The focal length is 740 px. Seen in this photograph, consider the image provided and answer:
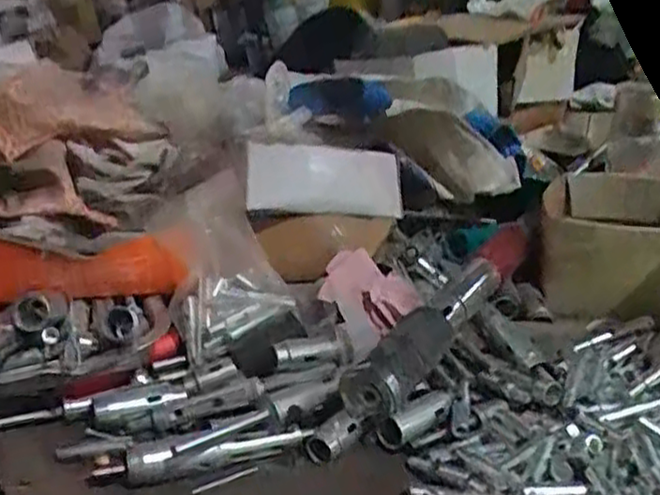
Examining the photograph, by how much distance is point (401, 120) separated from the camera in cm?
72.3

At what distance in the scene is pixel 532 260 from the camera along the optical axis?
737mm

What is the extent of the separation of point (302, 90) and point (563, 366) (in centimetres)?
34.3

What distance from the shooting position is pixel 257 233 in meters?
0.652

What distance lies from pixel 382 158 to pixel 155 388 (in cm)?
31.3

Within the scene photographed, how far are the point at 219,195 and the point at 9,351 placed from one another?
0.654 ft

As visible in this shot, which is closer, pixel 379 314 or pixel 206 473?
pixel 206 473

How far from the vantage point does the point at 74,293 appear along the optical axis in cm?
57.3

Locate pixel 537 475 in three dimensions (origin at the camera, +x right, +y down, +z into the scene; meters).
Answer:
(0.125, 0.138, 0.451)

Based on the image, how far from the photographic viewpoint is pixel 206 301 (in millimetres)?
596

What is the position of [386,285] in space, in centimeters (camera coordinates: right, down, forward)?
(4.8, 3.2, 62.3)

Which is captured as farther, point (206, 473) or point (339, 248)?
point (339, 248)

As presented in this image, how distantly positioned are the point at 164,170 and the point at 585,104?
32.86 inches

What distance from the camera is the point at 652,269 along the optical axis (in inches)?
26.64

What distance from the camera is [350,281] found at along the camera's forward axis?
626mm

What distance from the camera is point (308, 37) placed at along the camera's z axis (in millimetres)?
893

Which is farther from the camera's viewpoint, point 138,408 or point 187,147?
point 187,147

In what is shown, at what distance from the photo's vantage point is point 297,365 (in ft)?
1.826

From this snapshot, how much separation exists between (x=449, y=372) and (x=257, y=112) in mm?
291

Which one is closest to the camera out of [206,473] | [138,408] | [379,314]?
[206,473]

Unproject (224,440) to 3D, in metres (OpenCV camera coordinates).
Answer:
(-0.070, 0.128, 0.488)

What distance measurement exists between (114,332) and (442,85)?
42.5 cm

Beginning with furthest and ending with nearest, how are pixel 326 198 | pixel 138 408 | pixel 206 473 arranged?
1. pixel 326 198
2. pixel 138 408
3. pixel 206 473
